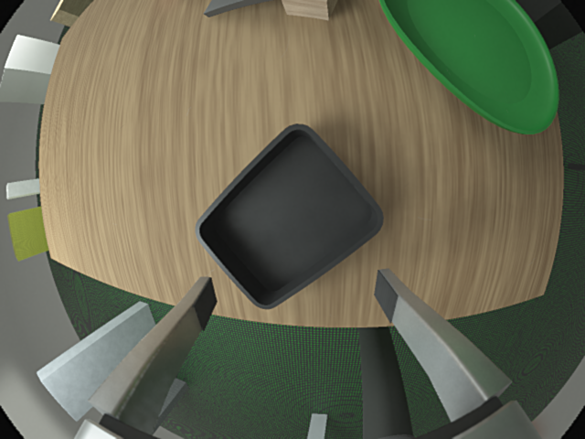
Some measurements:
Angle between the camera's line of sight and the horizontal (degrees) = 74 deg
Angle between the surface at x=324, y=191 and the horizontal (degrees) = 0 deg
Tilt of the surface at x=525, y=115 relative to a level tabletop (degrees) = 21 deg
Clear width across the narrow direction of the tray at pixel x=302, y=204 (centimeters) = 8 cm
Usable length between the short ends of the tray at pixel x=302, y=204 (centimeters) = 11 cm
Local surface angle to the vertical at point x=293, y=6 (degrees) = 0 deg
